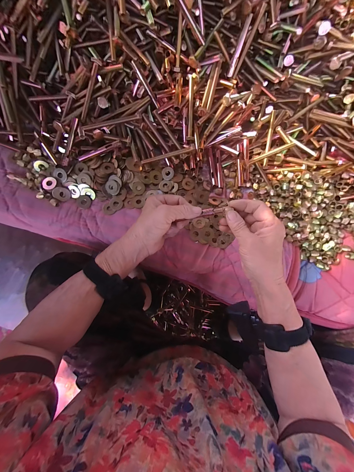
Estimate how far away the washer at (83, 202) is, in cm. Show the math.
Endpoints: (77, 201), (92, 201)
Actual size ≈ 2.8 cm
Size in pixels = 92 - 77 = 15 px
Focal length ≈ 190 px
Distance from the camera = focal length × actual size / size in pixels = 190 × 2.8 / 15 = 35.5 cm
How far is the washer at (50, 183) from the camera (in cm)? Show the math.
Endpoints: (41, 183), (56, 183)
Actual size ≈ 2.8 cm
Size in pixels = 56 - 41 = 15 px
Distance from the camera = focal length × actual size / size in pixels = 190 × 2.8 / 15 = 35.5 cm
